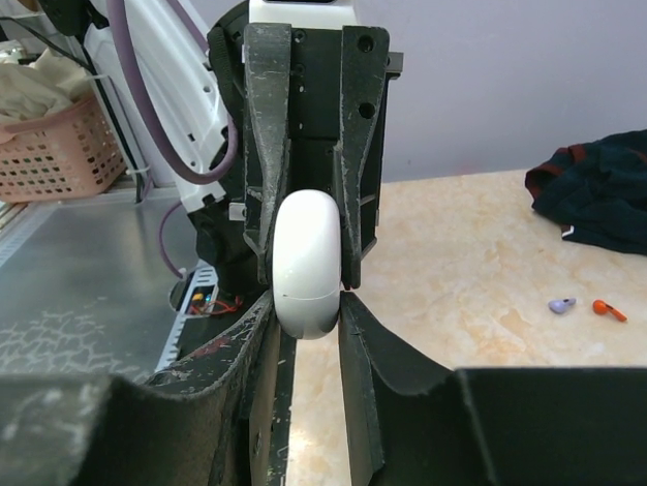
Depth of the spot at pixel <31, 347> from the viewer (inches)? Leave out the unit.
19.5
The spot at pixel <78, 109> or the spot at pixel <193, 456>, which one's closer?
spot at pixel <193, 456>
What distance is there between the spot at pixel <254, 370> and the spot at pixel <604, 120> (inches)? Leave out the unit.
32.7
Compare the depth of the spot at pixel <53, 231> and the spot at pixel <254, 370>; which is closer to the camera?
spot at pixel <254, 370>
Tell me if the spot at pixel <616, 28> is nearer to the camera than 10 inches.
no
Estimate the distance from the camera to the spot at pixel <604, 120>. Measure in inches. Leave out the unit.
27.6
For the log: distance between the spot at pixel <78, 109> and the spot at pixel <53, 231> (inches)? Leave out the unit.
8.7
